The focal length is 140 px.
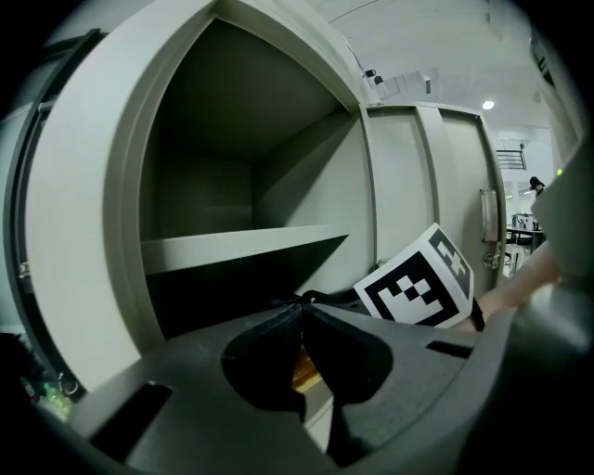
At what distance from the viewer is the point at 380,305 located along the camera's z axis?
91 mm

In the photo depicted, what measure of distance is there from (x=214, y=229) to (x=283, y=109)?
0.373 metres

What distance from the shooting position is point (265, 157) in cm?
40.9

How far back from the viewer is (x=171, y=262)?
7.0cm

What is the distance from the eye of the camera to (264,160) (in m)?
0.413

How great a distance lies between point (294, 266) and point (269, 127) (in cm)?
34.7

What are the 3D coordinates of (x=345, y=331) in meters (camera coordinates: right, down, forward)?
(0.025, 0.049, 0.061)

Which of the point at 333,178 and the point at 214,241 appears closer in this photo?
the point at 214,241

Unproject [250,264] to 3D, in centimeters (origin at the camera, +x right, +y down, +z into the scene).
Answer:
(-17.2, 10.6, 49.4)

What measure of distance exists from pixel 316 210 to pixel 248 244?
210mm

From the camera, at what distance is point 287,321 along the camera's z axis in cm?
8.6

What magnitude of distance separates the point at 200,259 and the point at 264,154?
42.9cm

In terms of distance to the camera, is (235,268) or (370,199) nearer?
(370,199)

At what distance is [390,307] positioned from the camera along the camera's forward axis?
8.6cm

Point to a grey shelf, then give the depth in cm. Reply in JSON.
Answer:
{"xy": [241, 243], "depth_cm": 10.5}

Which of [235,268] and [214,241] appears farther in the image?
[235,268]

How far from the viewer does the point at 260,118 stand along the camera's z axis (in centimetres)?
24.1

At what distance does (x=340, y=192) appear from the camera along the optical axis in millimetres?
250
